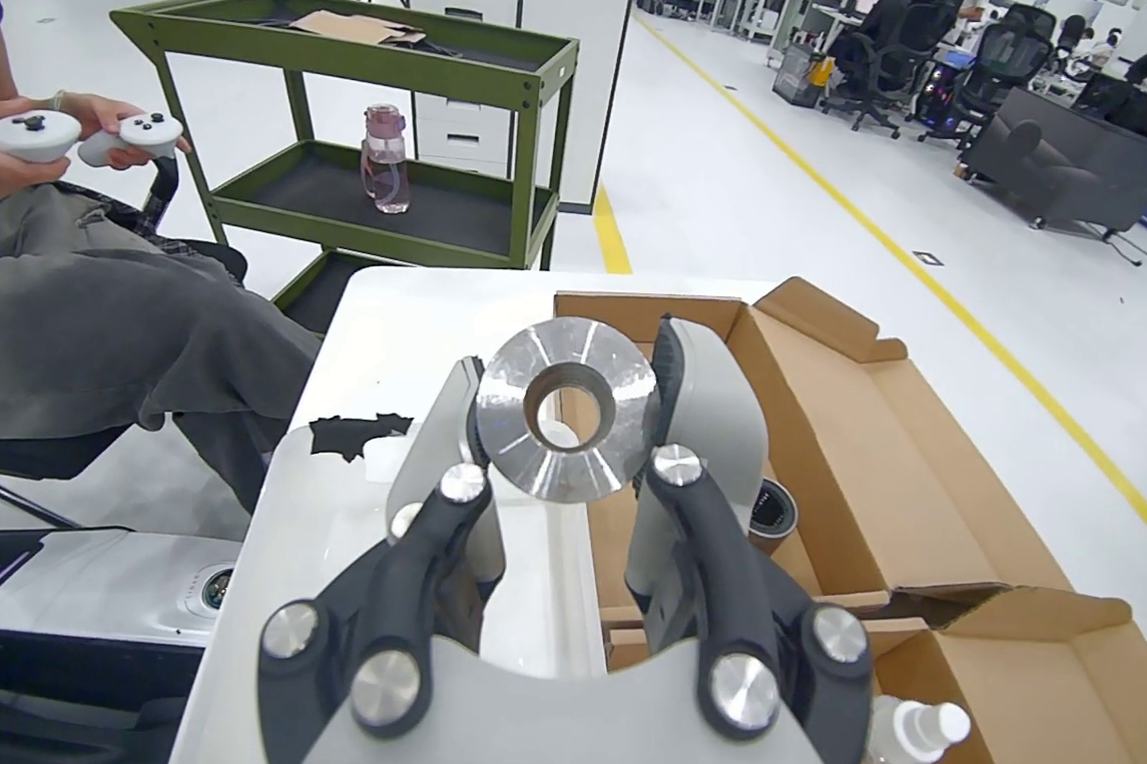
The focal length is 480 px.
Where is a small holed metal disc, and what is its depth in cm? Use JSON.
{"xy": [556, 355], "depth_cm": 11.0}
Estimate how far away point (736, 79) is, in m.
4.278
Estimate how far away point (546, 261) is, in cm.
133.6
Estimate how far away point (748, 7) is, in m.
5.429
